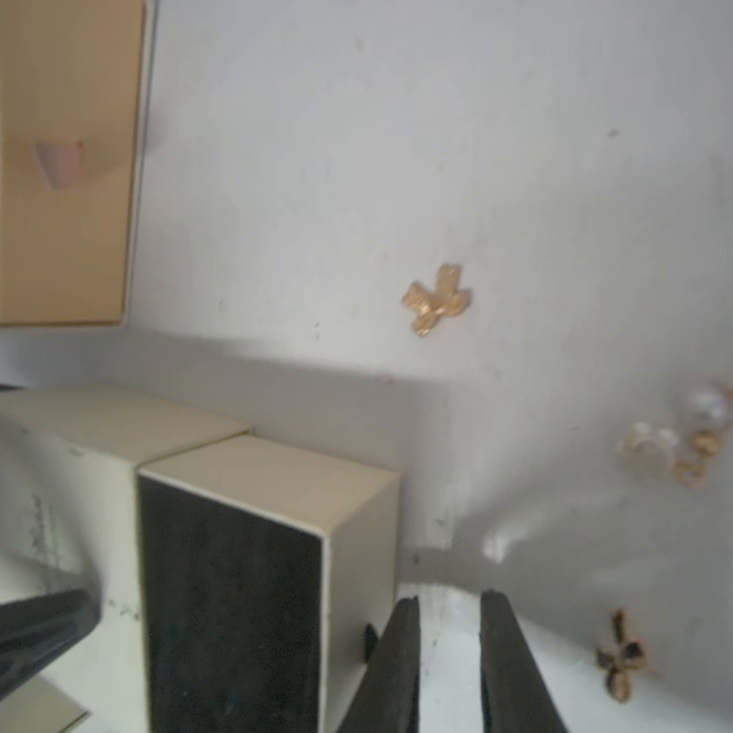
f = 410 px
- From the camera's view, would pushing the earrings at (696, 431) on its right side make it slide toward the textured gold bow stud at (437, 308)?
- yes
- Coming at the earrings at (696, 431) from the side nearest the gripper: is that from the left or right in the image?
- left
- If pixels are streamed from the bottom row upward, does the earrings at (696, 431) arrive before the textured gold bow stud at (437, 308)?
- yes
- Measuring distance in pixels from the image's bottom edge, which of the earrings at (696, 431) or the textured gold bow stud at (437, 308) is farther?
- the textured gold bow stud
